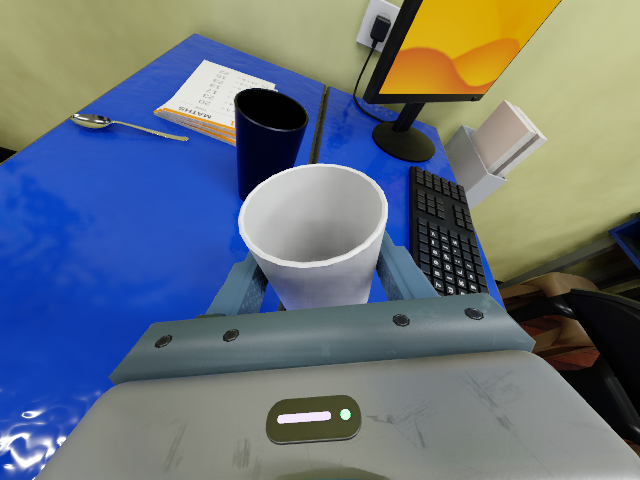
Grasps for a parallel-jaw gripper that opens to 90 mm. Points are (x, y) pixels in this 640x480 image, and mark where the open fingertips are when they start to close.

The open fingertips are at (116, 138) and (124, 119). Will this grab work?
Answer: Yes

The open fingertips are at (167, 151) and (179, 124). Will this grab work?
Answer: No

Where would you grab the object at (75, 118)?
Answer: [[106, 136], [113, 116]]

